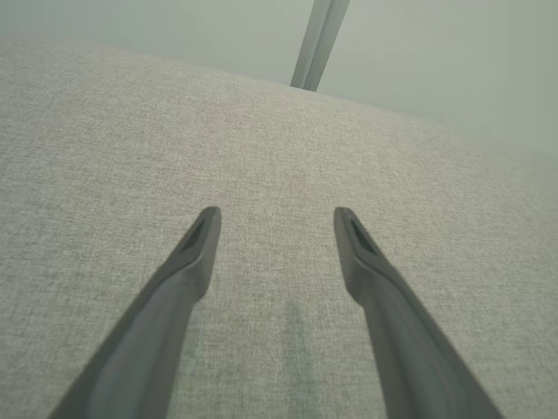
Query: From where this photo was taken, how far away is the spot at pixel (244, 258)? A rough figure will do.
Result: ~14 centimetres
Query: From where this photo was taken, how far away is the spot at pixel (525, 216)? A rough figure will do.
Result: ~25 centimetres
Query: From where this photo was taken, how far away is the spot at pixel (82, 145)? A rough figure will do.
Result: ~16 centimetres
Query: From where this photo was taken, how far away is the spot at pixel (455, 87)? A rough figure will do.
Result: ~70 centimetres
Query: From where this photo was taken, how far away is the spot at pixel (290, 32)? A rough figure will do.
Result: ~57 centimetres
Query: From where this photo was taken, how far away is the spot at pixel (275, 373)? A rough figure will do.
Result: ~11 centimetres
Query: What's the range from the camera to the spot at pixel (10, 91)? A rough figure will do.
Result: ~18 centimetres
